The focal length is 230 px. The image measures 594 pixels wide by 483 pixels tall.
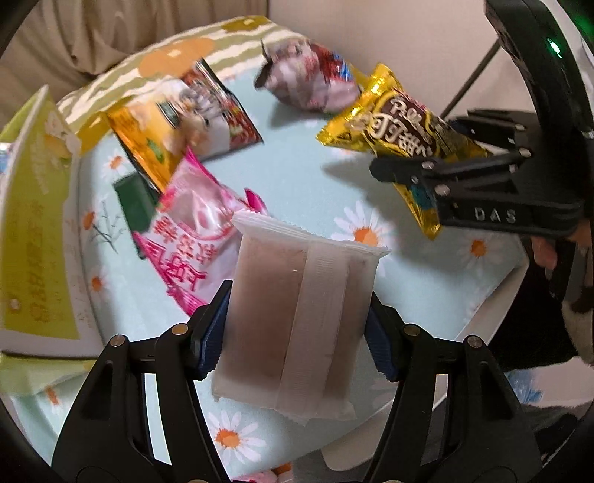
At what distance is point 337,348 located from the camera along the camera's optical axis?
8.3 centimetres

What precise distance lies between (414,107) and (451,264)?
144 millimetres

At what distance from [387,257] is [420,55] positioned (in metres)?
0.703

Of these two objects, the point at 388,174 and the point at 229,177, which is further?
the point at 229,177

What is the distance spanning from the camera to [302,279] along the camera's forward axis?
8.9 centimetres

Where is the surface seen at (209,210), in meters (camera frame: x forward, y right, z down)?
(0.137, -0.055, -0.012)

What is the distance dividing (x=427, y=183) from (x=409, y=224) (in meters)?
0.086

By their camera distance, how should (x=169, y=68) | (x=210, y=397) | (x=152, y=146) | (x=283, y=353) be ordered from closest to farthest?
(x=283, y=353)
(x=210, y=397)
(x=152, y=146)
(x=169, y=68)

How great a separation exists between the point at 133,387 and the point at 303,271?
0.080 meters

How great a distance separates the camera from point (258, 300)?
8.7 cm

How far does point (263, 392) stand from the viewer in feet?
0.251

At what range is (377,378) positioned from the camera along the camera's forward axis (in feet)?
0.434

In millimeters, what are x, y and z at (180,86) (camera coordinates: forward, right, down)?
(160, -107, -131)

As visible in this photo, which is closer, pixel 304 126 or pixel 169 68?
pixel 304 126

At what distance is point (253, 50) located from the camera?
1.952 feet

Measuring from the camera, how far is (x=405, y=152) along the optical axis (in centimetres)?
13.9

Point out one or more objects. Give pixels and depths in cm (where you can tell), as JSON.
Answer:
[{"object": "purple bag", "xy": [307, 81], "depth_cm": 18.3}, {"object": "light-blue daisy cloth", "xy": [304, 178], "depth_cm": 20.1}, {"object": "orange-and-red bag", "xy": [185, 134]}, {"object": "frosted white snack pack", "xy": [297, 319], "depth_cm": 8.4}, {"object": "pink bag", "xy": [196, 237]}]

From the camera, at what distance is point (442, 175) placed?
106 millimetres
